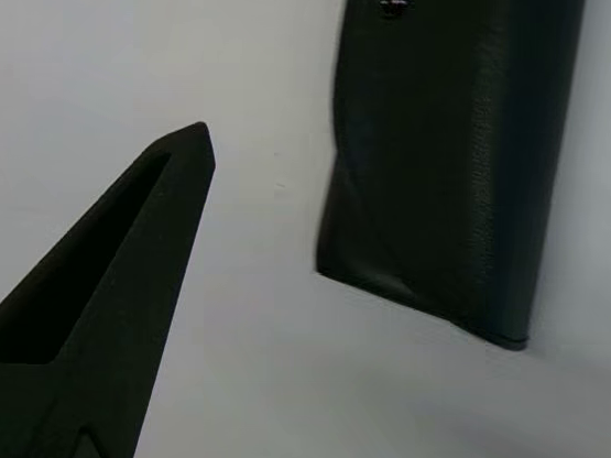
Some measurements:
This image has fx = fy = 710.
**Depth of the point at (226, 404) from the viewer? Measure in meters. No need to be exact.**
Approx. 0.27 m

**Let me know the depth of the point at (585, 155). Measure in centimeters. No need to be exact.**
Approx. 22 cm

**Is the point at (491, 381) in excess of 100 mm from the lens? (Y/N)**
Y

